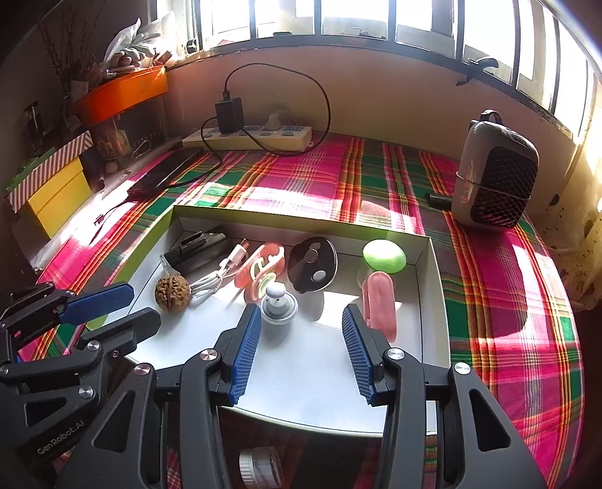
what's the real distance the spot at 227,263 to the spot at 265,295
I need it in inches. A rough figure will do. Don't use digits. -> Two inches.
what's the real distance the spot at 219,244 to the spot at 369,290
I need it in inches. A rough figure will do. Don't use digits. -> Five inches.
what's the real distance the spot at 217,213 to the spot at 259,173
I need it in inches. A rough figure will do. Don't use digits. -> Five inches.
